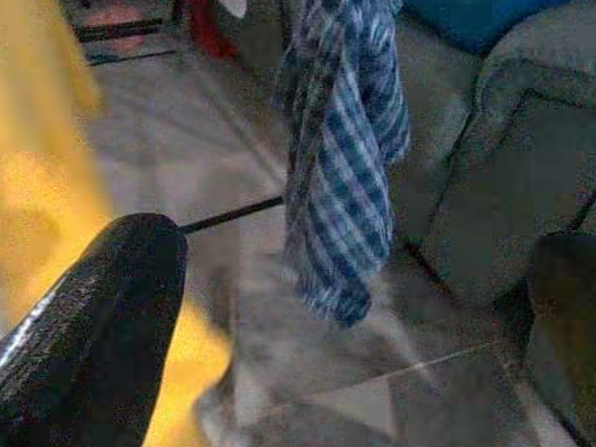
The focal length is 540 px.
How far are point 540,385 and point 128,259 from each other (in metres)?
0.858

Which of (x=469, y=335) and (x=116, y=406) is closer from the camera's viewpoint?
(x=116, y=406)

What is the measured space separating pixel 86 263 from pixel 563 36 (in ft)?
2.195

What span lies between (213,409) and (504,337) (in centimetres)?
48.5

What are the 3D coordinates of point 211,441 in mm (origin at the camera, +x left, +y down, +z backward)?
(118, 296, -734)

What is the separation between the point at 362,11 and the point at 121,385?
1.027ft

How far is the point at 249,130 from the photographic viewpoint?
3.783ft

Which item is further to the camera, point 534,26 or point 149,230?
point 534,26

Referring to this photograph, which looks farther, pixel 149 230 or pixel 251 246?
pixel 251 246

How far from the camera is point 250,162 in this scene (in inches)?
42.86

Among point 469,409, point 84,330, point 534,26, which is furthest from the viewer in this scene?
point 469,409

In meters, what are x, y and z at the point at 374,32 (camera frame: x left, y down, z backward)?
(-0.050, -0.126, -0.344)

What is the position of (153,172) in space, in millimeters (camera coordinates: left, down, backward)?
(277, -98, -1033)

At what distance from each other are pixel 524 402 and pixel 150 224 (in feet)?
2.914

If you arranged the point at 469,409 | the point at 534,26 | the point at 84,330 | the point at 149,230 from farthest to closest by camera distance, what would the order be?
the point at 469,409 → the point at 534,26 → the point at 149,230 → the point at 84,330

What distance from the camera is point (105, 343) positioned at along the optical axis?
0.222 feet

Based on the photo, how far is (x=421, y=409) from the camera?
0.806 meters

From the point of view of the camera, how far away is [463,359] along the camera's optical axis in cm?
86.8

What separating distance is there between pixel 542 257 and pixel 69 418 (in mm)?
79

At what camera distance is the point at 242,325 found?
0.857m

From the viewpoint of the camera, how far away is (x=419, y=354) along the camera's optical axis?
0.862 m

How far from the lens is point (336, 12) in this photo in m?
0.340

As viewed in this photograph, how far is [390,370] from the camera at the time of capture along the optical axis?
0.840 metres
